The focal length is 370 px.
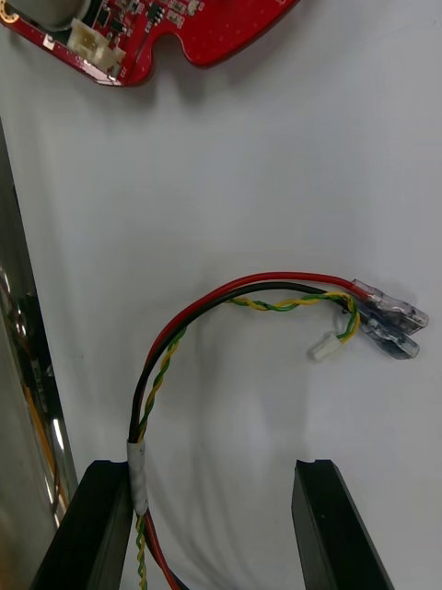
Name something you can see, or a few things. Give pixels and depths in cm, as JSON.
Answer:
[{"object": "round red circuit board", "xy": [185, 28], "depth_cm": 7.3}]

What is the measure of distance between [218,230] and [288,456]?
0.08 m

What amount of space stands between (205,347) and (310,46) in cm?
8.1

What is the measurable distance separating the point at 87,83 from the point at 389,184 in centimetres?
8.0

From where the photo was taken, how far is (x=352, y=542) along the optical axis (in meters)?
0.08

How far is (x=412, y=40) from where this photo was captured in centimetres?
8.1

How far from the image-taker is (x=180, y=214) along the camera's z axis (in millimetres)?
97

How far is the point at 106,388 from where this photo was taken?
0.12 metres

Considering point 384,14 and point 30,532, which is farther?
point 30,532

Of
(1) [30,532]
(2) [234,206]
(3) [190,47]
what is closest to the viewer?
(3) [190,47]

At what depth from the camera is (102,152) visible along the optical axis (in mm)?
94

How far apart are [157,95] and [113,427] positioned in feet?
0.33

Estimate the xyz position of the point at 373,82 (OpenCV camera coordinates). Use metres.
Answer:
(0.038, -0.050, 0.084)

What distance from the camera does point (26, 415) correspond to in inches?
4.40

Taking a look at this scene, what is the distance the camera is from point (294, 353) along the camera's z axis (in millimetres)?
107

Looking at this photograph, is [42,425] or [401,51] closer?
[401,51]

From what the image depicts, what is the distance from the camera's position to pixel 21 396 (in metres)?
0.11

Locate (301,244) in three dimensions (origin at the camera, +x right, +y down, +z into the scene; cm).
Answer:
(2.4, -1.3, 9.7)
